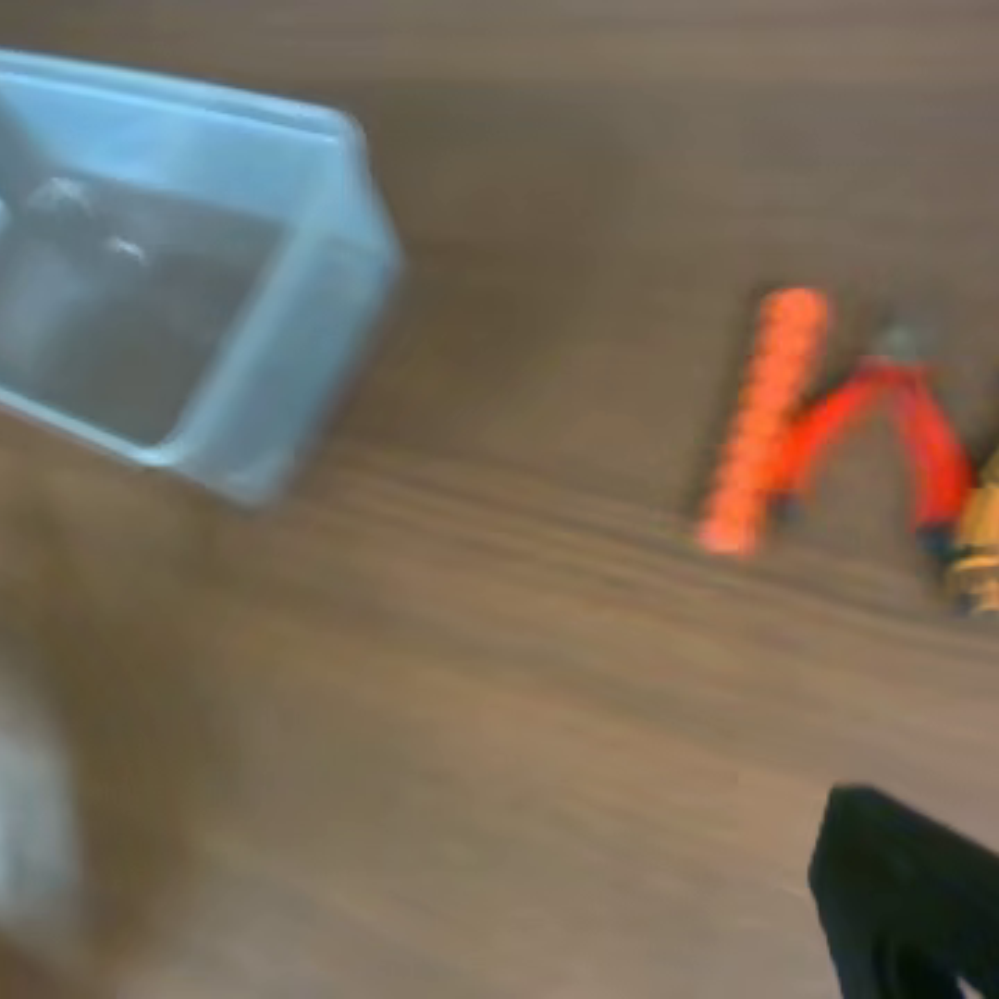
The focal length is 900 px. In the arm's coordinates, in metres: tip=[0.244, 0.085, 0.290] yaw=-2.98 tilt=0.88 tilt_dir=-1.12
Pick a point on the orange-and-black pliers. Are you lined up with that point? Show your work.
Orange-and-black pliers: at (892, 370)
Going straight down, the gripper lands at: (631, 865)
Gap right in the picture ~ 0.132 m
Gap up in the picture ~ 0.198 m
Picture right, in the arm's axes = (cos(yaw), sin(yaw)) = (cos(-2.98), sin(-2.98)) = (-0.987, -0.161)
Picture up, in the arm's axes = (-sin(yaw), cos(yaw)) = (0.161, -0.987)
Move = gap right * picture right + gap up * picture up = 0.132 * (-0.987, -0.161) + 0.198 * (0.161, -0.987) = (-0.098, -0.217) m
Target = tip + move = (0.244, 0.085) + (-0.098, -0.217) = (0.146, -0.132) m
Distance to move = sqrt((-0.098)**2 + (-0.217)**2) = 0.238 m
Lined up (within 0.02 m)? 0.238 >= 0.02, so no
